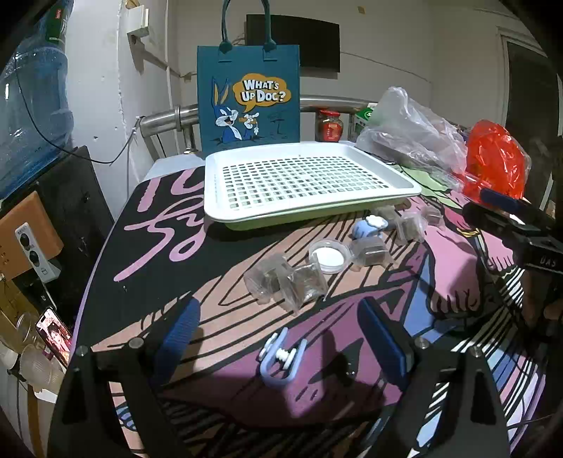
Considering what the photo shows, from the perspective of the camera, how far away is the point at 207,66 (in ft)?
1.19

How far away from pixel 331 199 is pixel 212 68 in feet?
1.42

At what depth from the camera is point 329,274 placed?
0.655ft

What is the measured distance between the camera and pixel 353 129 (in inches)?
24.98

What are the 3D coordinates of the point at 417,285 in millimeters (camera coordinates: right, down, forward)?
(139, 48, 181)

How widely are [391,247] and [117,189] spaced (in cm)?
58.7

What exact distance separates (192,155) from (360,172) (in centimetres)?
43.0

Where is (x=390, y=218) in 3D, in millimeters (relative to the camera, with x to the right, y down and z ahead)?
(139, -24, 243)

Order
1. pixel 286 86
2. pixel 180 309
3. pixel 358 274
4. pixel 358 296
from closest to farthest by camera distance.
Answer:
pixel 180 309 < pixel 358 296 < pixel 358 274 < pixel 286 86

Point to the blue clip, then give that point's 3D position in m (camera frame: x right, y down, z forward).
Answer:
(282, 355), at (0.002, 0.078, 0.129)

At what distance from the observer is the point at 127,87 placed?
1.068 feet

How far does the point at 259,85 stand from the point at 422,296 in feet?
1.78

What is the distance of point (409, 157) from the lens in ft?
1.43

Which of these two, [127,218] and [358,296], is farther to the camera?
[127,218]

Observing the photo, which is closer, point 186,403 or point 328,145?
point 186,403

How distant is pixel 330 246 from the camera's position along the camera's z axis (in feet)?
0.71

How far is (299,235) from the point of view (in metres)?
0.25

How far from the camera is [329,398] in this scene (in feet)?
0.36
